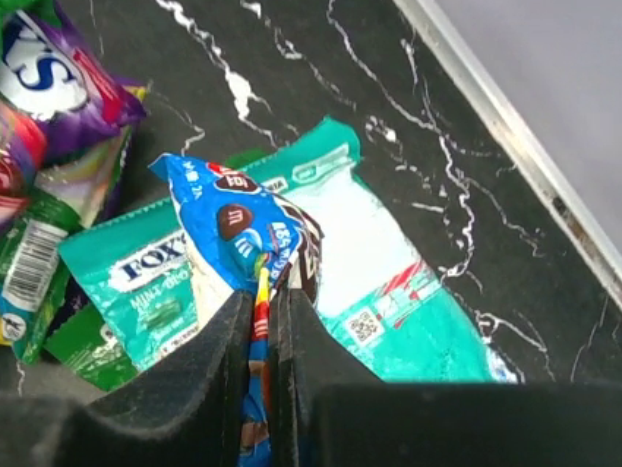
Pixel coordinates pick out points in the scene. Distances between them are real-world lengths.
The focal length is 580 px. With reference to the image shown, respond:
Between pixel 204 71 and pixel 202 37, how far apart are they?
2.1 centimetres

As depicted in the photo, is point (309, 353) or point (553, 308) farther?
point (553, 308)

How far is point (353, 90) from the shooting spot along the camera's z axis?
319 millimetres

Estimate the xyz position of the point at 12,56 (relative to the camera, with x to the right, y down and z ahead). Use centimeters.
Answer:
(-10.5, -6.2, 19.8)

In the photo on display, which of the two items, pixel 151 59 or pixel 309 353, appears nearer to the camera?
pixel 309 353

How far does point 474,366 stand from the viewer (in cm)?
22.7

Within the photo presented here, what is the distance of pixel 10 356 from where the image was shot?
258mm

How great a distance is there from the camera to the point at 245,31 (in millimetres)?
318

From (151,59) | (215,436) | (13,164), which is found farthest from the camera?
(151,59)

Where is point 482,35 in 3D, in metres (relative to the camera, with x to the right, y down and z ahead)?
(0.103, -0.119, 0.349)

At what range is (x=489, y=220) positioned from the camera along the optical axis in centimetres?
31.2

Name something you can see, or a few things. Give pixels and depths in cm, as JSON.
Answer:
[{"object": "blue packet", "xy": [226, 218], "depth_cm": 15.3}]

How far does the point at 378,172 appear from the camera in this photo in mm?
309

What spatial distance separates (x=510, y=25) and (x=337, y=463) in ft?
1.14

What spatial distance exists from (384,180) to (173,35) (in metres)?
0.14

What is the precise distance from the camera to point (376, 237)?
0.24 metres

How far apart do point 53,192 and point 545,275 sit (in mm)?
246

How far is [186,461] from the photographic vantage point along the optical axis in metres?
0.06
